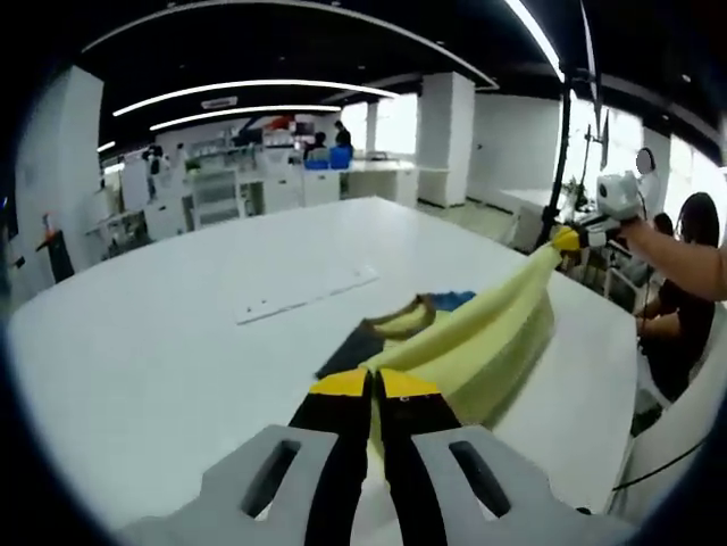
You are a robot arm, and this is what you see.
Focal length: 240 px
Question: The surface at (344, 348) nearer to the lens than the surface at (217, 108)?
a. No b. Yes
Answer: b

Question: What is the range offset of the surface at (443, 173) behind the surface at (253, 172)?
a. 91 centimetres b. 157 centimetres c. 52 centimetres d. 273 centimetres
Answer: b

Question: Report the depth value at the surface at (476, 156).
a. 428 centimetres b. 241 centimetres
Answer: a

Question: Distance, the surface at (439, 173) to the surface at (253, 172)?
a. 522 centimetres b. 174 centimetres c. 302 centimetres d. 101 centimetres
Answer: c

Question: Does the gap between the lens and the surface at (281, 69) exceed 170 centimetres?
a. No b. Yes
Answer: b

